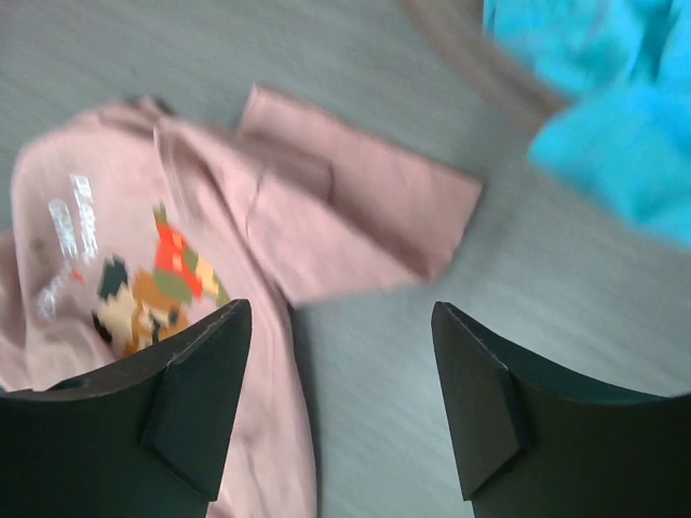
1. Please determine whether the spot at (x=95, y=104) is closer to the camera than the spot at (x=324, y=191).
No.
2. Please determine whether the spot at (x=496, y=269) is closer to the camera than the spot at (x=229, y=338).
No.
3. Distance of the spot at (x=323, y=161) from camera < 67 centimetres?
Yes.
4. Please report the distance between the lens and the spot at (x=262, y=268). Roughly is fine. Write numbers in words.
Twenty-eight centimetres.
5. I want to know how far the spot at (x=322, y=182) is from the camera. Roughly is fine. Write numbers in words.
Twenty-eight centimetres.
